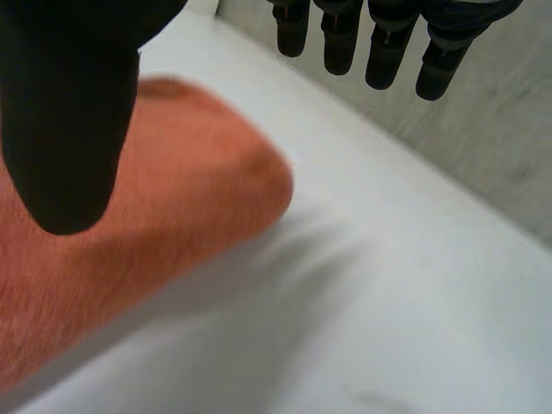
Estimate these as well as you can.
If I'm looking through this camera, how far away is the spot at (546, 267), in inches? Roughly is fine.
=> Close to 17 in.
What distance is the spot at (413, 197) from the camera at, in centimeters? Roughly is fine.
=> Close to 41 cm.
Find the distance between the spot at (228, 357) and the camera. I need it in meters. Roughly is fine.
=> Close to 0.17 m.
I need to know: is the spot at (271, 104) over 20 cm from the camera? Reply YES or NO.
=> YES
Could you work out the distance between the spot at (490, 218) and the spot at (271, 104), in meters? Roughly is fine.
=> Approximately 0.35 m.
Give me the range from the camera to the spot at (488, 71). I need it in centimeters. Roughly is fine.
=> Depth: 54 cm.
